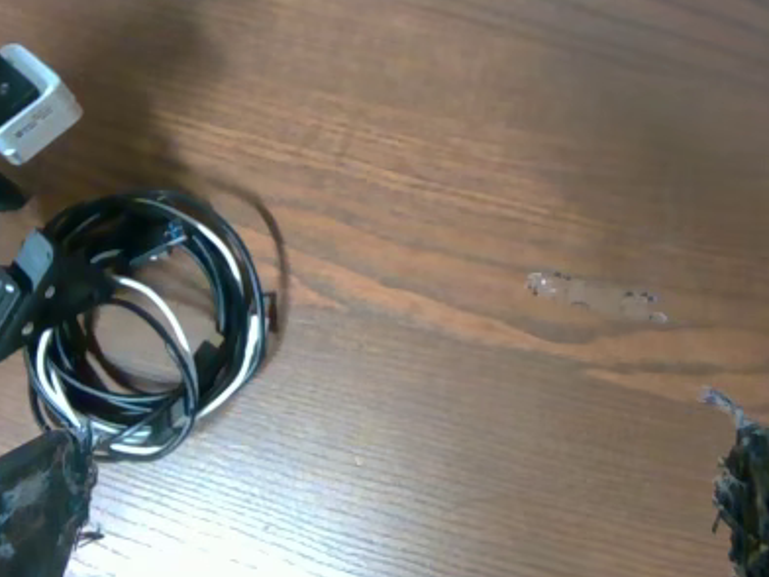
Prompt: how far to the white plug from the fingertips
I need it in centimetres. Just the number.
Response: 27.2

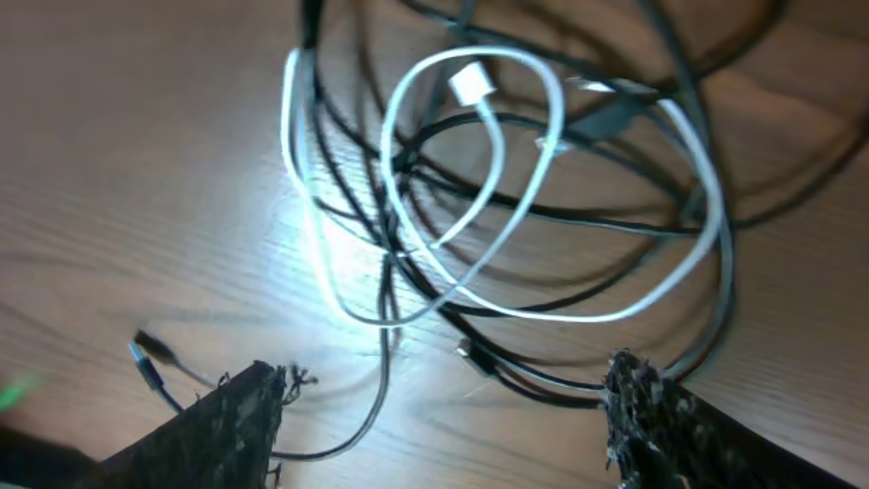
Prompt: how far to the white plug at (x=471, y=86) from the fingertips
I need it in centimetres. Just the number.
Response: 14.9

